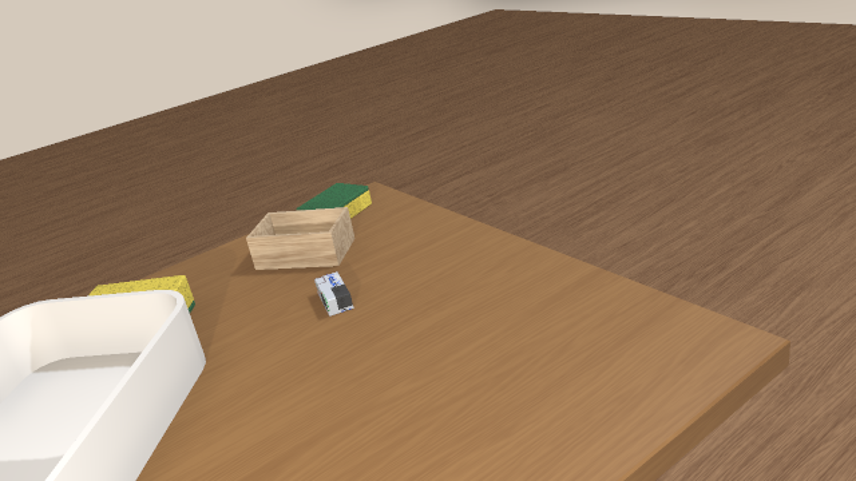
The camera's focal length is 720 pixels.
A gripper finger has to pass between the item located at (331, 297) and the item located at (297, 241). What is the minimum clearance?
5 centimetres.
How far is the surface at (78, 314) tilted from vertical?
0 deg.
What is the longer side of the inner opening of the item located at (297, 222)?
10 centimetres.
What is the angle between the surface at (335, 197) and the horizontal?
0 deg.
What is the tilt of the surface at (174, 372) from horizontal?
90 deg.
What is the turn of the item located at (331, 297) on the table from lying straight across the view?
69 deg.
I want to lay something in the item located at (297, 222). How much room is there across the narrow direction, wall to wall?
6 centimetres.
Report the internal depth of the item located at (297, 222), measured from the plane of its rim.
4 centimetres.
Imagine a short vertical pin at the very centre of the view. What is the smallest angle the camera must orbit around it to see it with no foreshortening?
26 deg.
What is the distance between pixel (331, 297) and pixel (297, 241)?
13 centimetres.
